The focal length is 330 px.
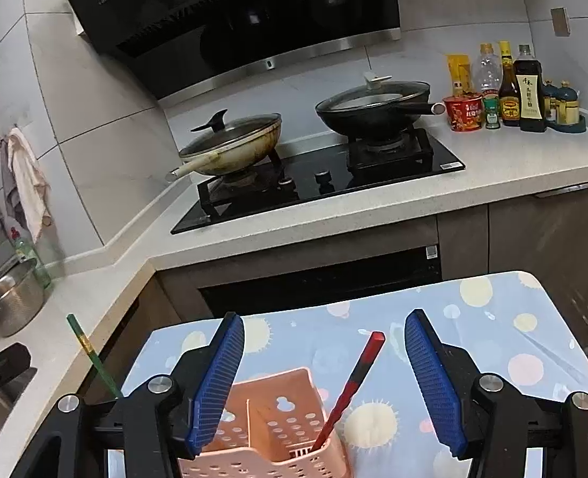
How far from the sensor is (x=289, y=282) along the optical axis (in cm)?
77.6

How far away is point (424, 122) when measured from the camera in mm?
1053

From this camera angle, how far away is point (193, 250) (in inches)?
29.43

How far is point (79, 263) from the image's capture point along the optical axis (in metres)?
0.833

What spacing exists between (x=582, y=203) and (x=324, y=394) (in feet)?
2.383

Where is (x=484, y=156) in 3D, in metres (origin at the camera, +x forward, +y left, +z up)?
(0.710, -0.468, 0.206)

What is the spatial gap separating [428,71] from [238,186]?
2.501 feet

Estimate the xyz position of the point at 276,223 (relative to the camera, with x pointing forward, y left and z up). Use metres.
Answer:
(0.716, 0.038, 0.032)

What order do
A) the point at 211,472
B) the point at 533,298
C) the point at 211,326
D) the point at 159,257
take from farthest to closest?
the point at 159,257, the point at 211,326, the point at 533,298, the point at 211,472

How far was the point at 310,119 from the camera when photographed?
3.757ft

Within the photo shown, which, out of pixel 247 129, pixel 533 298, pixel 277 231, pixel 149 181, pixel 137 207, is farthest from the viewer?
pixel 149 181

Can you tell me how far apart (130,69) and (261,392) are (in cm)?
113.3

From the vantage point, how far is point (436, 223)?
65.5cm

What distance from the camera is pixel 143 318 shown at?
72.0 centimetres

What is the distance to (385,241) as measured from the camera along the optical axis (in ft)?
2.256

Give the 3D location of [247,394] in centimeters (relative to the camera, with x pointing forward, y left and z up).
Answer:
(26.2, 4.2, -13.2)

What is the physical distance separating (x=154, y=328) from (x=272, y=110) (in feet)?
2.721

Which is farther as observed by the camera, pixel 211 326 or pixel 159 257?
pixel 159 257

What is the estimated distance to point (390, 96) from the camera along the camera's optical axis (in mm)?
740

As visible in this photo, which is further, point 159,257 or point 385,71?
point 385,71

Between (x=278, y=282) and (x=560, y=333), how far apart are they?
600mm

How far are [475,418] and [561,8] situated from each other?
1.204 meters

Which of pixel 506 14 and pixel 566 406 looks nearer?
pixel 566 406
